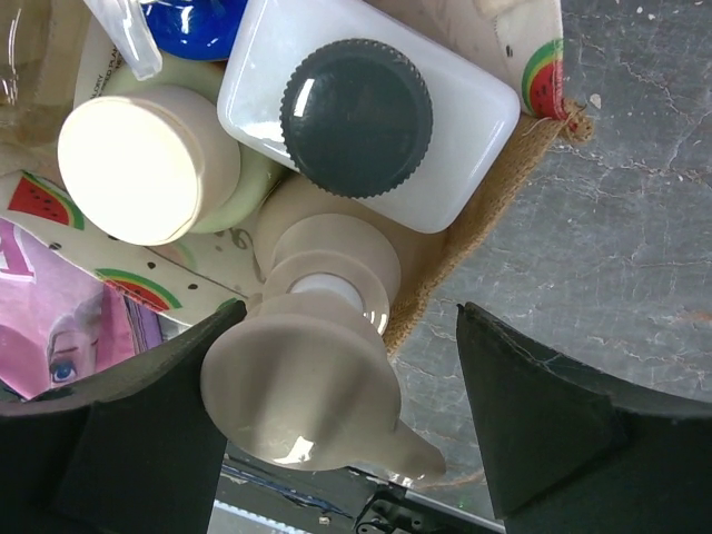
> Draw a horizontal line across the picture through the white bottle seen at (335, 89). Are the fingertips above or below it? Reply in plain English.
The fingertips appear below the white bottle seen at (335, 89) in the picture.
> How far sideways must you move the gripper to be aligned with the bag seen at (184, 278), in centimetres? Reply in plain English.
In the left-right direction, the bag seen at (184, 278) is displaced from the claw by 6.9 centimetres left.
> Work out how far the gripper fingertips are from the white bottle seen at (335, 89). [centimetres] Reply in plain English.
The gap from the gripper tips to the white bottle seen at (335, 89) is around 7.9 centimetres.
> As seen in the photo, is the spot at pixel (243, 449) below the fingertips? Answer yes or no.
Yes.
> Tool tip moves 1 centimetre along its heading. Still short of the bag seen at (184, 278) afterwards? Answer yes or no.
Yes.
